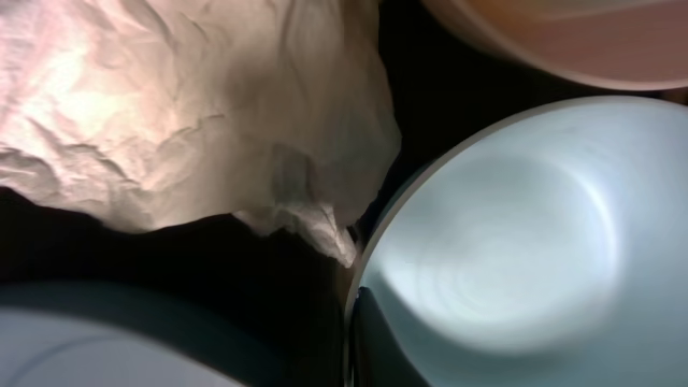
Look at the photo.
Operator: Find the depth of point (270, 223).
Robot: 11.5 cm
Operator: From where this photo was taken, how far away is point (469, 266)?
Robot: 13.4 cm
Operator: How much more depth does point (555, 219) have than point (124, 160)?
Robot: 3.0 cm
Operator: Order point (522, 221) and point (84, 94) by distance to the camera: which is closest?
Robot: Point (84, 94)
